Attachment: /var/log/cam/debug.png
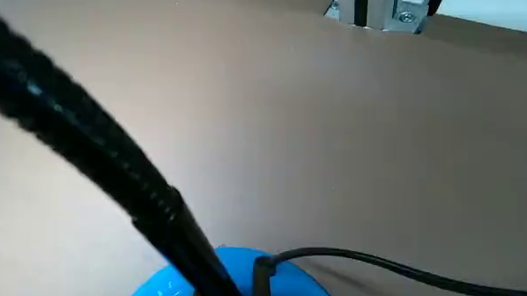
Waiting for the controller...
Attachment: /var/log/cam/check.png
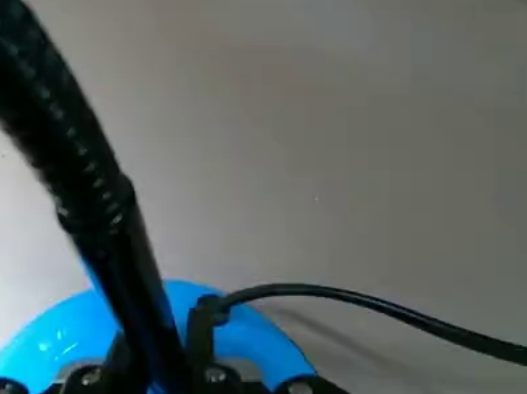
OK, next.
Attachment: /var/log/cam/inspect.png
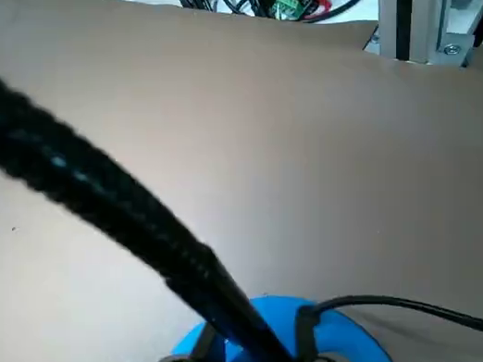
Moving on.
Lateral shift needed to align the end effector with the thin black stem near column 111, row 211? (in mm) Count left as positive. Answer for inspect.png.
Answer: 17
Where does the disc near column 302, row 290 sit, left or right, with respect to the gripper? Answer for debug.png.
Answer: right
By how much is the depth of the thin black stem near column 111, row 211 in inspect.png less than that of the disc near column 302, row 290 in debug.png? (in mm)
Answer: 116
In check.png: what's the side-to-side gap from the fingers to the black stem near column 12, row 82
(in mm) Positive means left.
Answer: 11
